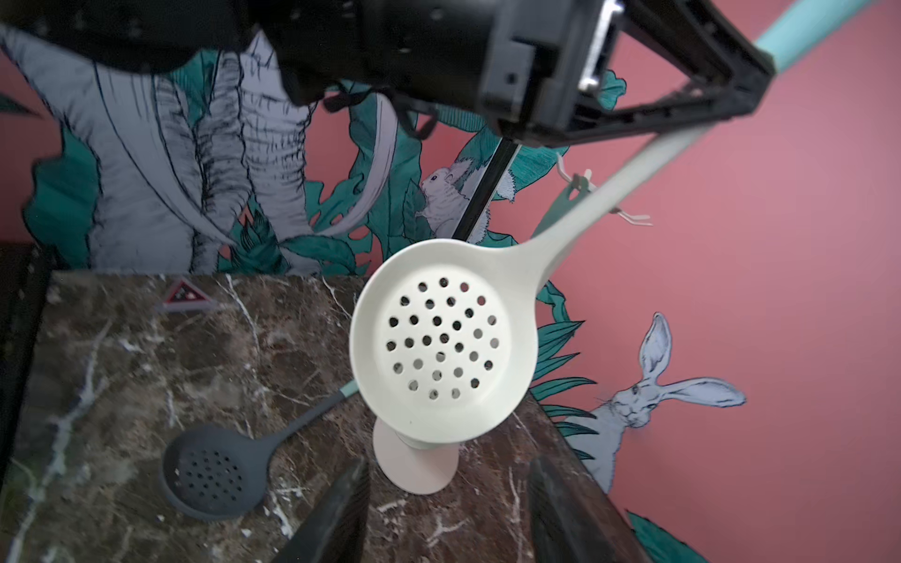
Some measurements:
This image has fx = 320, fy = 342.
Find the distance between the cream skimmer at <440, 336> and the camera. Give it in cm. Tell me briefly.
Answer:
Roughly 18 centimetres from the viewpoint.
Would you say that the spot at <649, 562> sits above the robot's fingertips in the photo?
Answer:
No.
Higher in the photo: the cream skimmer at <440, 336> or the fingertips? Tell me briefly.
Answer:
The cream skimmer at <440, 336> is higher in the photo.
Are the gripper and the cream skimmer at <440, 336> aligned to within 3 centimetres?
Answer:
Yes
